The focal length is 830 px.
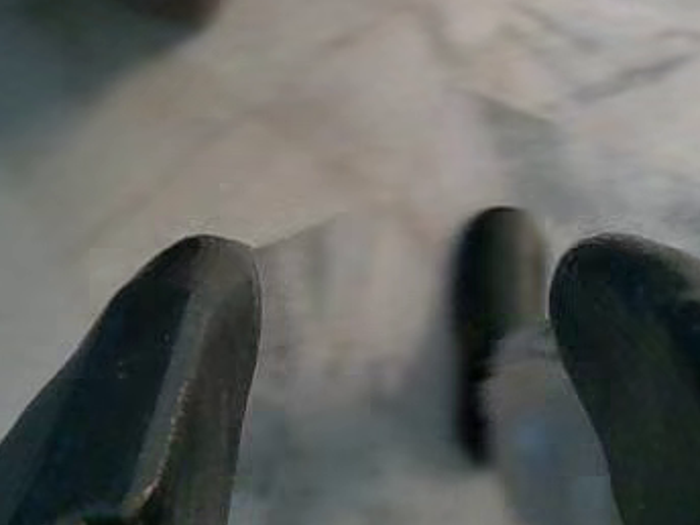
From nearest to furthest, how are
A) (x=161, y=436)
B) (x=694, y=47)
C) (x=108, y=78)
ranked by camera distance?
(x=161, y=436), (x=694, y=47), (x=108, y=78)

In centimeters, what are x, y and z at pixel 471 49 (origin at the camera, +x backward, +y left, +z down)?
(-63.7, -9.5, -16.7)

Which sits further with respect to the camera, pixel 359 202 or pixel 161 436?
pixel 359 202

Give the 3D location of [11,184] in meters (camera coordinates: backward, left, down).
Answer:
(-0.832, 0.342, -0.080)

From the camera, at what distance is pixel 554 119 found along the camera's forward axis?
63.8 cm

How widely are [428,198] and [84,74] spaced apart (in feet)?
1.29

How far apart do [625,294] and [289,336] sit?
575 millimetres

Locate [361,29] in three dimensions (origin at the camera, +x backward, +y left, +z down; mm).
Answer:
(-642, -9, -184)

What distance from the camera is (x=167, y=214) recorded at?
2.282 ft

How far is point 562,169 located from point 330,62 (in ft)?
0.66

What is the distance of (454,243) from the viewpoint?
64.3cm

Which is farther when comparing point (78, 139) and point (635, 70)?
point (78, 139)

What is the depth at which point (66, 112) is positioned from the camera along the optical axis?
0.81 metres

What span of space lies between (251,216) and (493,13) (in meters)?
0.25

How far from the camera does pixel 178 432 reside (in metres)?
0.07

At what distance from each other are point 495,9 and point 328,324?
28.0 cm

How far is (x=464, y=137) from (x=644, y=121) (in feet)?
0.46

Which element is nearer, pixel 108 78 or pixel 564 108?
pixel 564 108

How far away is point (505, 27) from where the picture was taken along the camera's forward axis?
2.085 feet

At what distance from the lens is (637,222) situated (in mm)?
639

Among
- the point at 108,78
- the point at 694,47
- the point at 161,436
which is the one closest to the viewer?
the point at 161,436

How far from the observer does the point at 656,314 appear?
7.8 centimetres

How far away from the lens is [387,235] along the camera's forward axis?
645 millimetres
